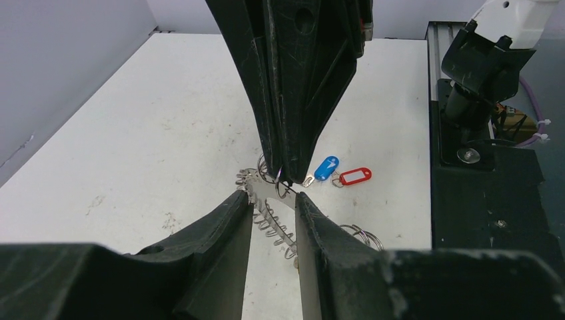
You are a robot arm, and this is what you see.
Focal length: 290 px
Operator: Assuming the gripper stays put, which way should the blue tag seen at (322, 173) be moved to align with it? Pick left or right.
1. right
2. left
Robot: 2
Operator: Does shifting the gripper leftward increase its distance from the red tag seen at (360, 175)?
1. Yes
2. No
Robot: 1
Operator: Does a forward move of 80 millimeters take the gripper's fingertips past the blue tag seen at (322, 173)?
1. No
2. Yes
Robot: 1
